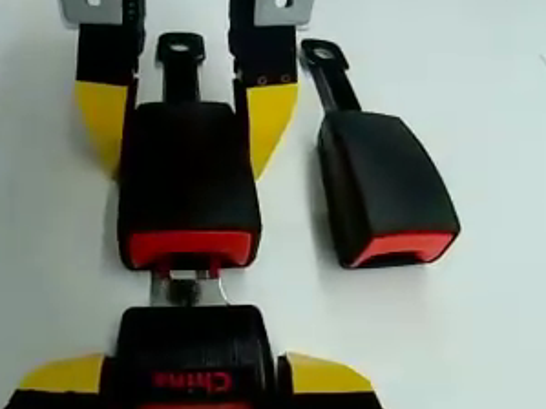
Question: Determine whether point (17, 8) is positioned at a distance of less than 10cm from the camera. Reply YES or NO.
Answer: NO.

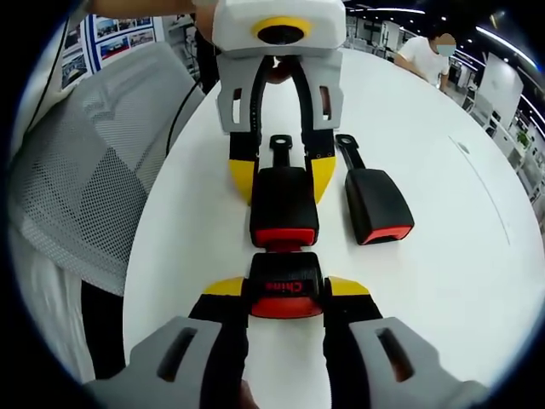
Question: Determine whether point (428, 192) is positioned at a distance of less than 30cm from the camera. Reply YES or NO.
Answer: YES.

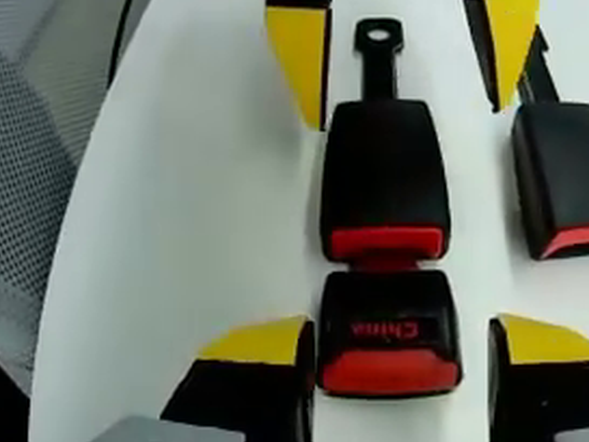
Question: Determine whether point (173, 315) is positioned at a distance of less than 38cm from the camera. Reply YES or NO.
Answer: YES.

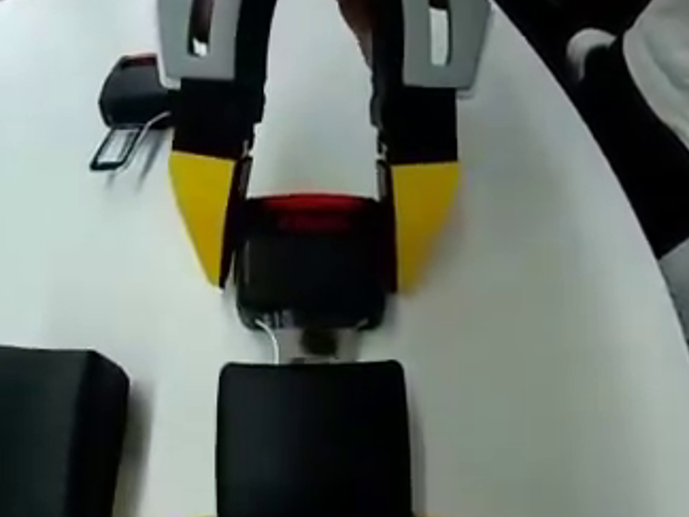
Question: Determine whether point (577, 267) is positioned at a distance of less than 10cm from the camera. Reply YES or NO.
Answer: NO.

